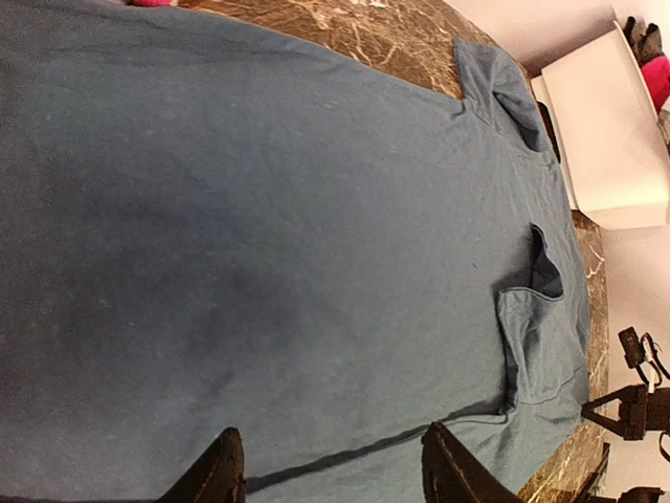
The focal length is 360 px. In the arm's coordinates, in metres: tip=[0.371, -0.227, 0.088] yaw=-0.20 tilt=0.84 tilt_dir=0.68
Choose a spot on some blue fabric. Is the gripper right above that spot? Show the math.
Blue fabric: at (273, 240)
Where the gripper would land: (241, 398)
Offset right in the image: about 0.016 m
Offset up in the image: about 0.074 m
Image right, in the arm's axes = (cos(yaw), sin(yaw)) = (cos(-0.20), sin(-0.20)) = (0.980, -0.199)
Image up, in the arm's axes = (-sin(yaw), cos(yaw)) = (0.199, 0.980)
Move = offset right * image right + offset up * image up = 0.016 * (0.980, -0.199) + 0.074 * (0.199, 0.980) = (0.030, 0.069) m
Target = tip + move = (0.371, -0.227) + (0.030, 0.069) = (0.401, -0.158) m
Distance to move = sqrt(0.030^2 + 0.069^2) = 0.075 m
Lined up (within 0.02 m)? 0.075 >= 0.02, so no
